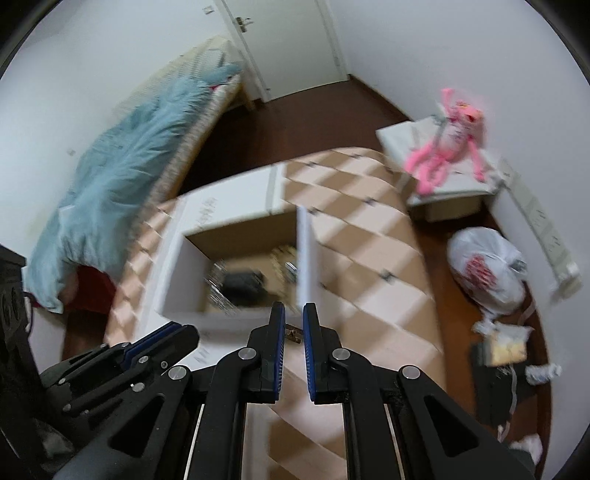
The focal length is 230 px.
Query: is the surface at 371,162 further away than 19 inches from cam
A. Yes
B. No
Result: B.
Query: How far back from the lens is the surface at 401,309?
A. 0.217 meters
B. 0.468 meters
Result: A.
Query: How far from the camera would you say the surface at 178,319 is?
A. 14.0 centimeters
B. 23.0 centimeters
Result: B.
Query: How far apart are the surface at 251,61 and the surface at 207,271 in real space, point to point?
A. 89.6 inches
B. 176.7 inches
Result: A.
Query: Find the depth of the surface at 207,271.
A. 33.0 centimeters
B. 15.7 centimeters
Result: A.
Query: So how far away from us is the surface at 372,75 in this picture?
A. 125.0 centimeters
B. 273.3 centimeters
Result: A.
